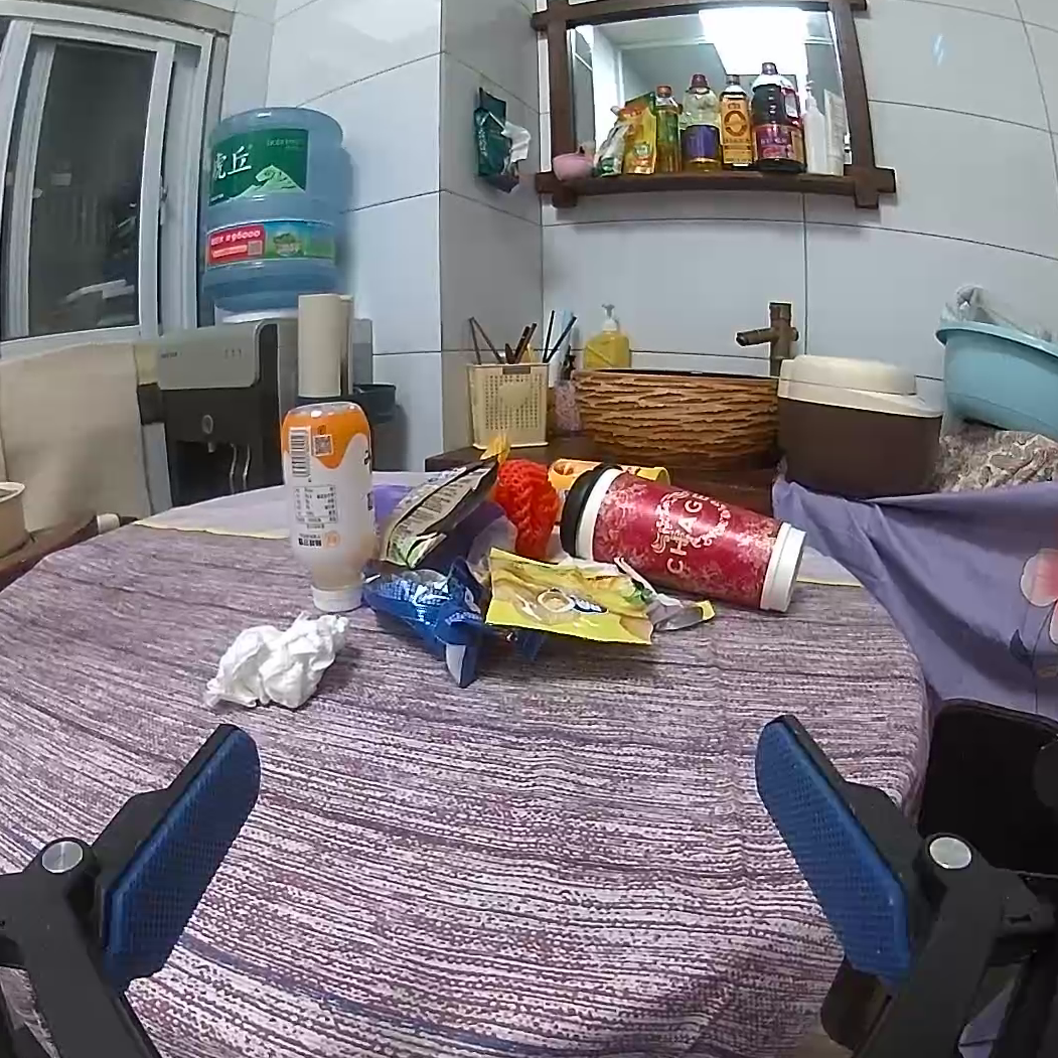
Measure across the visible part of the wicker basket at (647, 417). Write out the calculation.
Actual size ≈ 13.8 cm
Opposite edges: (674, 464), (676, 371)
Apparent size = sqrt((676 - 674)^2 + (464 - 371)^2) = 93 px
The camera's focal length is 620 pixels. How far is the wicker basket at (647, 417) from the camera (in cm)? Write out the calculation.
Distance from the camera = focal length * actual size / apparent size = 620 * 13.8 / 93 = 92.0 cm
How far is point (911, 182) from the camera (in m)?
0.882
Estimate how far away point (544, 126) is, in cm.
119.2
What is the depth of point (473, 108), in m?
0.984
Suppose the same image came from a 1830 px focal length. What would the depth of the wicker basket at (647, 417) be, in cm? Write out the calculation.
Distance from the camera = focal length * actual size / apparent size = 1830 * 13.8 / 93 = 271.5 cm
